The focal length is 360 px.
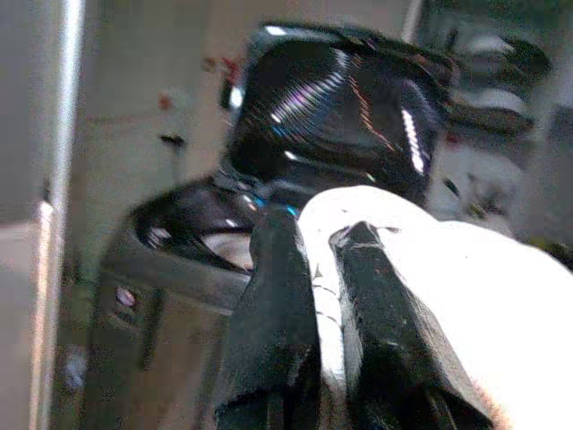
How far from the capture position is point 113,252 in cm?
45.4

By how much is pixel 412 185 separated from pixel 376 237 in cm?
72.4

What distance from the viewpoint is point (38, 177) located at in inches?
16.20

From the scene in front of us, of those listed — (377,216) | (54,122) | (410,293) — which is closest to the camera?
(410,293)

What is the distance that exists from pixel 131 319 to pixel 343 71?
0.597 m

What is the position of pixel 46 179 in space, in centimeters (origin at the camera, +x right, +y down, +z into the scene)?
(-28.2, -3.6, 41.9)

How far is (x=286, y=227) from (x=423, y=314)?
0.034 m

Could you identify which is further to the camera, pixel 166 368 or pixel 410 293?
pixel 166 368

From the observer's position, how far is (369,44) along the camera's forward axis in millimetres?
717

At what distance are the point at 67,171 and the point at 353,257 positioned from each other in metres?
0.465

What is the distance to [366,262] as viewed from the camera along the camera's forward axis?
71mm

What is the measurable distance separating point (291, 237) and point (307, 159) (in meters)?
0.702

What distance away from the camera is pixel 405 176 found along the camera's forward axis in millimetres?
757

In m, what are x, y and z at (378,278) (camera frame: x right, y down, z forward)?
(0.017, 0.012, 0.067)

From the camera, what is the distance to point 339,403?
63 mm

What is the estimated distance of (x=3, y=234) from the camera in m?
0.396

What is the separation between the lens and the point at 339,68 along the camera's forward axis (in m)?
0.737

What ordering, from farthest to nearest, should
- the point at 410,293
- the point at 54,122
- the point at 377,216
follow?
the point at 54,122
the point at 377,216
the point at 410,293

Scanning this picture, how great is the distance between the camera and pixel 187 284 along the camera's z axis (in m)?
0.437

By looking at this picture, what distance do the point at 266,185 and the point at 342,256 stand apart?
716 millimetres

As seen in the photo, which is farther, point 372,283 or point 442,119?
point 442,119

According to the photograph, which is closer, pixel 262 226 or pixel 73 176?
pixel 262 226

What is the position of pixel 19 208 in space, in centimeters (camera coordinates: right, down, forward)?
(-30.1, -0.2, 40.2)
